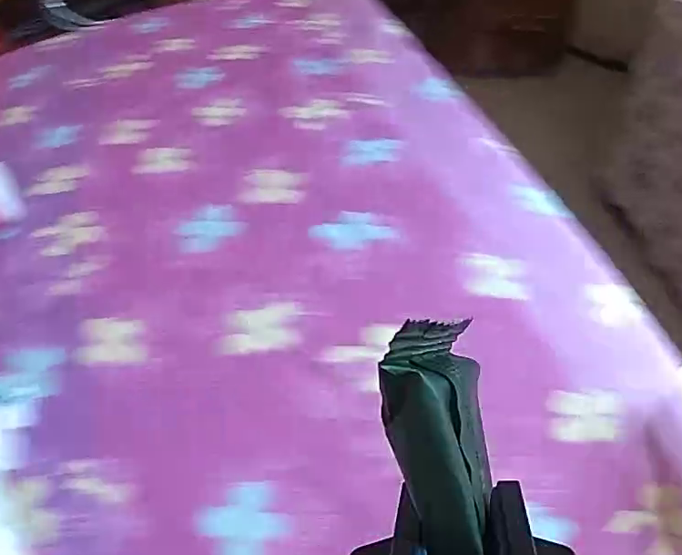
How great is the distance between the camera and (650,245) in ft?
3.111

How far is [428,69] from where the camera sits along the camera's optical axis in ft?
1.716

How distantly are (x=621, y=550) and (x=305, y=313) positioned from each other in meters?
0.213

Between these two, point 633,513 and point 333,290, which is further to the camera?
point 333,290

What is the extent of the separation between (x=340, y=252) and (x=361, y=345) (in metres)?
0.071

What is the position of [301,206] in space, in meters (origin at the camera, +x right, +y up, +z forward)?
(-0.027, 0.048, 0.379)

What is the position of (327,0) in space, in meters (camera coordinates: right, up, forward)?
(-0.030, 0.340, 0.630)

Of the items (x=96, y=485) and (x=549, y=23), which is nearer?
(x=96, y=485)

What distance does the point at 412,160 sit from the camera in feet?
1.372

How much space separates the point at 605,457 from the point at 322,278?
19.2cm

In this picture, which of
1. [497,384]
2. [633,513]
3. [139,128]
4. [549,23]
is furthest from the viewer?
[549,23]

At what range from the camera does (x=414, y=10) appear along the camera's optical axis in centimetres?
160.9

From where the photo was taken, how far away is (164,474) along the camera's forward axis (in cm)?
25.4

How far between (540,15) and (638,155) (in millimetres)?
619

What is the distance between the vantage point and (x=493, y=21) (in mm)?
1300

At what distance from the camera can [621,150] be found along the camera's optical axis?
3.167 feet

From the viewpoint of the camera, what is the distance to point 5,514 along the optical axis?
0.235m

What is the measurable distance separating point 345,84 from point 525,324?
0.958 feet

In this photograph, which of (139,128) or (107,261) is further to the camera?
(139,128)

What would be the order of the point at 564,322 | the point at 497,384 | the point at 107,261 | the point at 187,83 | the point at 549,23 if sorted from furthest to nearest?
the point at 549,23
the point at 187,83
the point at 107,261
the point at 564,322
the point at 497,384

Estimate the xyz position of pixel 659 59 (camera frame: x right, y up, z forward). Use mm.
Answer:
(520, 398, 799)

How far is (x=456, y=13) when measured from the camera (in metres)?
1.289

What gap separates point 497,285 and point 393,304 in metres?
0.068
